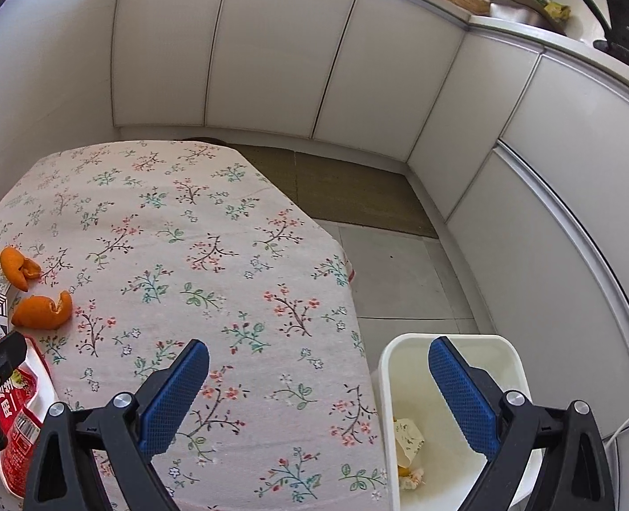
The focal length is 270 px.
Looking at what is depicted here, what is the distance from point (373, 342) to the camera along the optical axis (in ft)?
1.83

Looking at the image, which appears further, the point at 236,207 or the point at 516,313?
the point at 516,313

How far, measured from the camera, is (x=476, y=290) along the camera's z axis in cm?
66.5

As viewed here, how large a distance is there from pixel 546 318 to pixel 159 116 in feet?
4.24

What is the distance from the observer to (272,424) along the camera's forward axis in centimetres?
18.3

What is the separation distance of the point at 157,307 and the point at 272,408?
0.14m

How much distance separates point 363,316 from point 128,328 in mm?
490

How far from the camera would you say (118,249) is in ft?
0.82

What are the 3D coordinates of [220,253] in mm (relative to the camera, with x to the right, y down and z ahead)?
(-102, -2, 286)

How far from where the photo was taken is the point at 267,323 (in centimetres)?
24.4

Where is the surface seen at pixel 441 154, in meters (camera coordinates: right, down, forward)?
(0.428, -0.349, 0.818)

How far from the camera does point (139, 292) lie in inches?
8.90

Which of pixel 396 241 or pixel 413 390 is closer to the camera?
pixel 413 390

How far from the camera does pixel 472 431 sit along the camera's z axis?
0.202 ft

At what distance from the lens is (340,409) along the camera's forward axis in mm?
201

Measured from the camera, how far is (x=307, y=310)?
10.37 inches

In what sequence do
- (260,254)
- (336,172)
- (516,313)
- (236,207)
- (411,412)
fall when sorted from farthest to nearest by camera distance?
(336,172) → (516,313) → (411,412) → (236,207) → (260,254)

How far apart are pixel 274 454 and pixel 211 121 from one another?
3.278 ft

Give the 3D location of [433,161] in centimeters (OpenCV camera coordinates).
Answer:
(41.7, -33.6, 86.9)

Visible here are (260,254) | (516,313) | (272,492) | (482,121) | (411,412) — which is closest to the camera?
(272,492)

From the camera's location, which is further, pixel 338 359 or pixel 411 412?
pixel 411 412

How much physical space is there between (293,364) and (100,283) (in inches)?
8.38

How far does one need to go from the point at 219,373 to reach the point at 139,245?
0.17 metres
